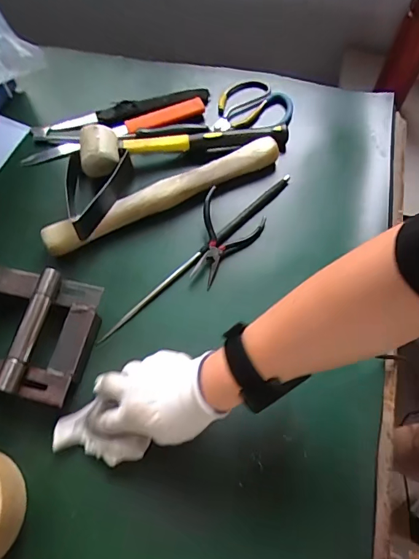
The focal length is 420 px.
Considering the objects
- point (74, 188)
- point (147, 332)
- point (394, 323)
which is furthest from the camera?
point (74, 188)

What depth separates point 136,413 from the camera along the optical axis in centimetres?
38.6

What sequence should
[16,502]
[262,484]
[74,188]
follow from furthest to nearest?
[74,188] → [262,484] → [16,502]

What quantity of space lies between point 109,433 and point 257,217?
1.054 ft

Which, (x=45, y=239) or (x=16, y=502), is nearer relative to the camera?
(x=16, y=502)

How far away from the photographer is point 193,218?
1.873 ft

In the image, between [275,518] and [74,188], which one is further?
[74,188]

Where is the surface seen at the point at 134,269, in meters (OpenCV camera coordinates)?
(-0.094, -0.013, 0.528)

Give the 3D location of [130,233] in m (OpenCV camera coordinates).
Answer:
(-0.102, -0.060, 0.540)

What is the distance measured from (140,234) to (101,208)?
5.9 cm

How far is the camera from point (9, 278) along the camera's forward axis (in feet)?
1.602

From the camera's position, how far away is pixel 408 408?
2.915 feet

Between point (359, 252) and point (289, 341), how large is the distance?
0.083m

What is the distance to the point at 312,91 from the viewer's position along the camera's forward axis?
0.666 meters

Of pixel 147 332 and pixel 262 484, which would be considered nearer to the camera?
pixel 262 484

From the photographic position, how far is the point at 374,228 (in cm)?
58.6

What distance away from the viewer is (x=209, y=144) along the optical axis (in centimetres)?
59.8

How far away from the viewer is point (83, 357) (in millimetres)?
458

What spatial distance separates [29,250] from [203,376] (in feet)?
0.977

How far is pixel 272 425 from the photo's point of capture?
441 millimetres

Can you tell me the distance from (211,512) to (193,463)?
4.9cm

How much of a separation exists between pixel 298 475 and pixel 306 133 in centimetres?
46.7

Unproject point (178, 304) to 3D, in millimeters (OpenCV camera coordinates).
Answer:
(-37, 30, 502)
